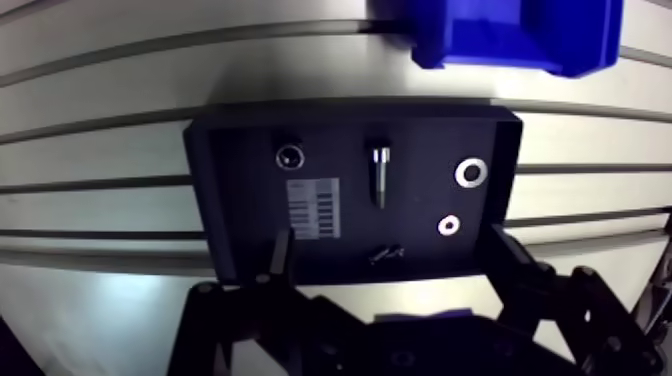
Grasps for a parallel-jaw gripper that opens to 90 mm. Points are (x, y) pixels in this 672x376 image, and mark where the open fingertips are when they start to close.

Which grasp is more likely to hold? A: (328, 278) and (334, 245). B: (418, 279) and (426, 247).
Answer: B

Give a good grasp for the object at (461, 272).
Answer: [[377, 241], [377, 289]]

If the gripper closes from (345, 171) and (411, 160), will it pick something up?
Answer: Yes

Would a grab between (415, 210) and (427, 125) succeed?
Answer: No

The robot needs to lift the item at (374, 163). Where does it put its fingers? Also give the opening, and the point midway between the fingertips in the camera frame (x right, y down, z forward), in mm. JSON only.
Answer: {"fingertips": [[343, 168], [411, 164]], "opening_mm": 46, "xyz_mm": [37, -17, 252]}

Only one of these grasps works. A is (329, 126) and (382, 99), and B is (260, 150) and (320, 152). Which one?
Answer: B

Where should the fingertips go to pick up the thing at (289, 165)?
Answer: [[261, 146], [319, 156]]

